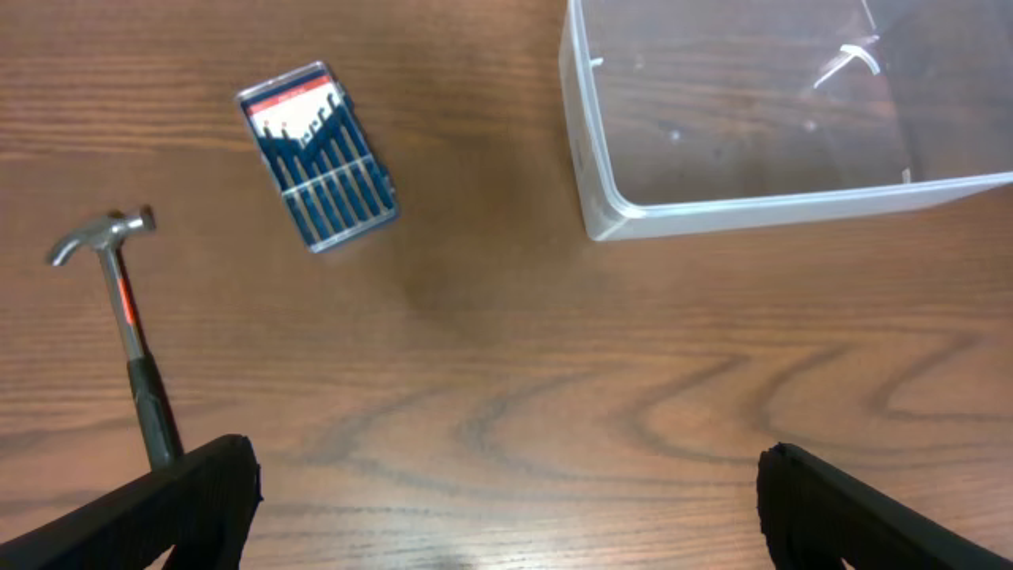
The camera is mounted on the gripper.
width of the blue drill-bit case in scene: 7.1cm
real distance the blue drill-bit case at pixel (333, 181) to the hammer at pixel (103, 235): 15.8cm
